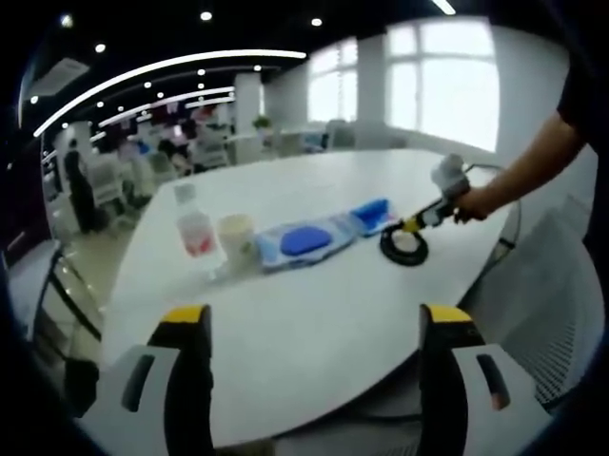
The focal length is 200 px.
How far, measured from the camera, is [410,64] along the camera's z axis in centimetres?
194.8

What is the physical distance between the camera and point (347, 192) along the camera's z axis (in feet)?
2.27

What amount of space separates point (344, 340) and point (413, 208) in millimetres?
483

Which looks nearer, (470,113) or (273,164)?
(273,164)

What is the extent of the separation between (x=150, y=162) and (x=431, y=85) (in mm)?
3717

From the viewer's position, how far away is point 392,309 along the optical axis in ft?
0.89

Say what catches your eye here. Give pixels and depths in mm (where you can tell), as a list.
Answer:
- cup [235, 235]: 317 mm
- big window [447, 81]
- water bottle [195, 230]
- grey mesh chair [547, 304]

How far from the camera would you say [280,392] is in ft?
0.55

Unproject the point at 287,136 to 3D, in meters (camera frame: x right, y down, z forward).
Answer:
(-0.401, -1.388, 3.009)

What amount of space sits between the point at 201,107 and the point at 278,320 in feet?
20.15

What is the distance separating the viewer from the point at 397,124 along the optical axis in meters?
2.56

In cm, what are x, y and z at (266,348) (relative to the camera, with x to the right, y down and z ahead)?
(-5.9, 16.0, 22.0)

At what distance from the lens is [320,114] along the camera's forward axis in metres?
3.95

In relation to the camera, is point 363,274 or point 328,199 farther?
point 328,199

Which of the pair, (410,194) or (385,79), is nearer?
(410,194)

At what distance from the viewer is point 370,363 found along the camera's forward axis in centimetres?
19.7

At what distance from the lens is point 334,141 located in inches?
94.38

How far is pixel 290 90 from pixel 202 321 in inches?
224.38
